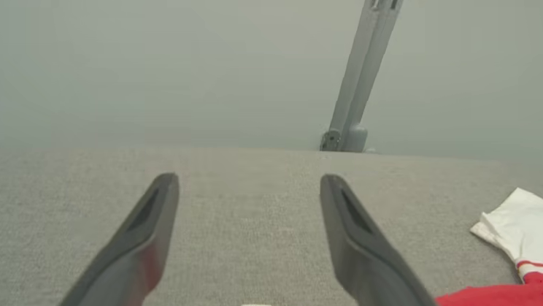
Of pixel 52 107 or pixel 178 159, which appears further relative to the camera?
pixel 52 107

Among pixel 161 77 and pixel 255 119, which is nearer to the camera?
pixel 161 77

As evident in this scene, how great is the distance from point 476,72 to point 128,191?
0.693 metres

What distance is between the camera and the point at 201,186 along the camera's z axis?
0.316 m

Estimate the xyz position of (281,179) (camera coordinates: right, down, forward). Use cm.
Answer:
(0.9, 2.5, 34.7)

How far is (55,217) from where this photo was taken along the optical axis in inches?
10.22

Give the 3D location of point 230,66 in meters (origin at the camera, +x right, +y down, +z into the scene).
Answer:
(-0.072, -0.152, 0.627)

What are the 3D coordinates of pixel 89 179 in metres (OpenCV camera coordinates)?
(-0.163, 0.023, 0.305)

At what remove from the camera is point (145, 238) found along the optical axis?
78mm

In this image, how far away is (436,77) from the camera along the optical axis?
716 millimetres

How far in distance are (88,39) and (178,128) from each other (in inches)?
8.56

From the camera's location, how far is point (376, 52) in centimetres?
66.7

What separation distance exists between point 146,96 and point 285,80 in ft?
0.833

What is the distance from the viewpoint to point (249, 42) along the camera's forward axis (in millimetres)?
609

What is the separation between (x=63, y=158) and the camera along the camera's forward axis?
0.327 m

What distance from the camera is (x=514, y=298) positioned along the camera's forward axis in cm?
24.8

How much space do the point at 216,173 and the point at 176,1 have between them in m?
0.349

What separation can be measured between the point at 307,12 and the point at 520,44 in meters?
0.417

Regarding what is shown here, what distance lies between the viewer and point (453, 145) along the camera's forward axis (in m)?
0.817

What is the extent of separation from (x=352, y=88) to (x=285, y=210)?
17.64 inches

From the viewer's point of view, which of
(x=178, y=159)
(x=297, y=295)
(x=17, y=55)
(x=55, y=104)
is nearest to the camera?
(x=297, y=295)

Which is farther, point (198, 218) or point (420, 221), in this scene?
point (420, 221)

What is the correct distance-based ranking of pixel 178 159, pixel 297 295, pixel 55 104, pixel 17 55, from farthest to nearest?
pixel 55 104, pixel 17 55, pixel 178 159, pixel 297 295
